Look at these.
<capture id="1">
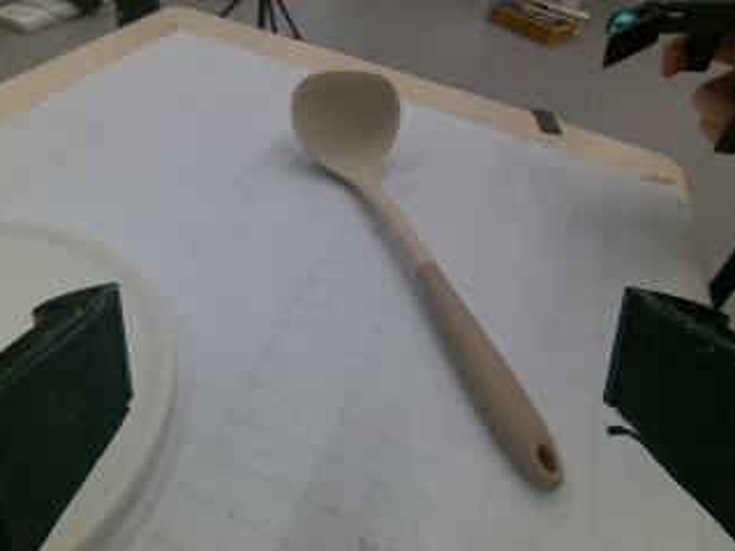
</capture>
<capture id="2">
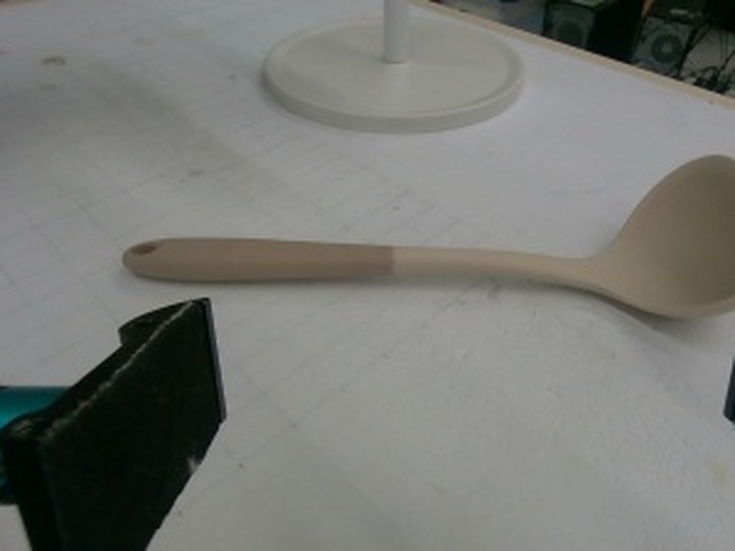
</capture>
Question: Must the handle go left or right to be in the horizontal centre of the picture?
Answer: Right.

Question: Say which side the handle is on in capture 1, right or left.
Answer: Right.

